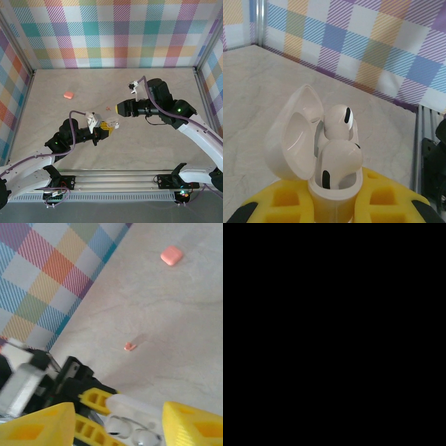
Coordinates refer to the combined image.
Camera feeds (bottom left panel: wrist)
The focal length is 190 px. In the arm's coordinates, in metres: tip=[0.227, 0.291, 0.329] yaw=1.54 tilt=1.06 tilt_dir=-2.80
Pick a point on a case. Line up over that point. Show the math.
Case: at (132, 409)
Where the gripper would land: (219, 431)
Offset right in the picture ≈ -0.030 m
Offset up in the picture ≈ 0.011 m
Picture right, in the arm's axes = (cos(yaw), sin(yaw)) = (cos(1.54), sin(1.54)) = (0.031, 1.000)
Picture up, in the arm's axes = (-sin(yaw), cos(yaw)) = (-1.000, 0.031)
Move = offset right × picture right + offset up × picture up = -0.030 × (0.031, 1.000) + 0.011 × (-1.000, 0.031) = (-0.012, -0.030) m
Target = tip + move = (0.227, 0.291) + (-0.012, -0.030) = (0.215, 0.261) m
Distance to move = √((-0.012)² + (-0.030)²) = 0.032 m
Lined up already (within 0.02 m)? 0.032 ≥ 0.02, so no
